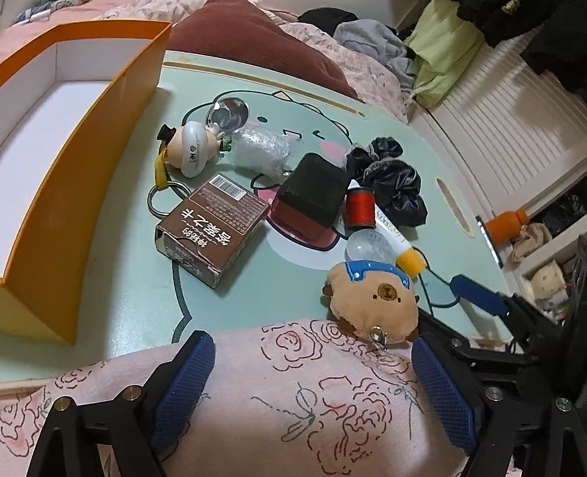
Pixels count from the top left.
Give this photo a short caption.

Gripper over a cluttered green table

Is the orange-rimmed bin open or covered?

It is open at the top.

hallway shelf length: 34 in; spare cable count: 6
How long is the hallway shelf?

34 in

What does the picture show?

A black gripper reaches over patterned pink fabric toward a pale green table holding a small box, little toys and other odds and ends, with an orange-rimmed white bin on the left.

Could you work out the distance between the lap table at pixel (134, 301) and pixel (371, 303)? In inches, please. Round it. Leave out the unit.

5

Which is closer to where the photo was taken from, pixel (371, 303) or pixel (255, 448)?

pixel (255, 448)

